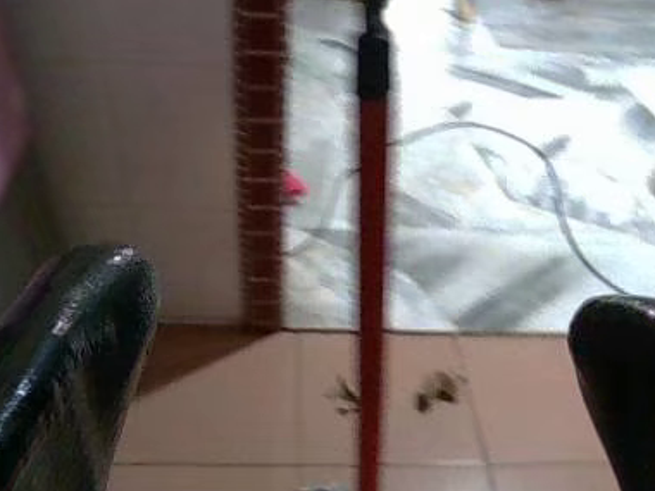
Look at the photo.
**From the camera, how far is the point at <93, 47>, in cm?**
96.1cm.

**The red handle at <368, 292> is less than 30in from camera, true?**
Yes.

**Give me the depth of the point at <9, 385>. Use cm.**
6.4cm.

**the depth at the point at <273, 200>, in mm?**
1113mm.

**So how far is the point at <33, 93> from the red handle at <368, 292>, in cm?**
74.9cm.

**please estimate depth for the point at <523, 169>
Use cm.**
177.1cm.

